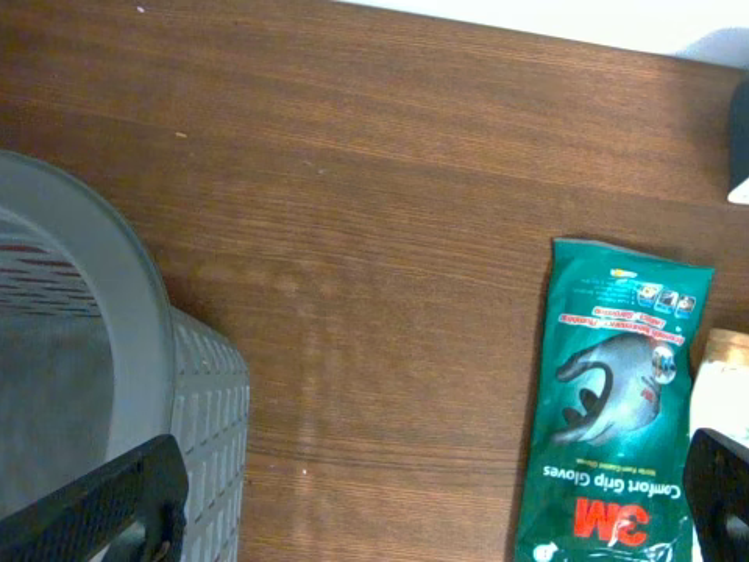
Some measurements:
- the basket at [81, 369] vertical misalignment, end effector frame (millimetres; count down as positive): +164
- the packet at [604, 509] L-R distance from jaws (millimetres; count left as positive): -133
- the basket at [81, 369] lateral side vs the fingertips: left
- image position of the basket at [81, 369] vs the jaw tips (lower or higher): higher
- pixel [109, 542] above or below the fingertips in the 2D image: below
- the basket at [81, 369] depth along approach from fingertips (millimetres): 254
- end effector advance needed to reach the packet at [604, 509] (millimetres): 212
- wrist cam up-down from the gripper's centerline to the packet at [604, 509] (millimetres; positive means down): +269
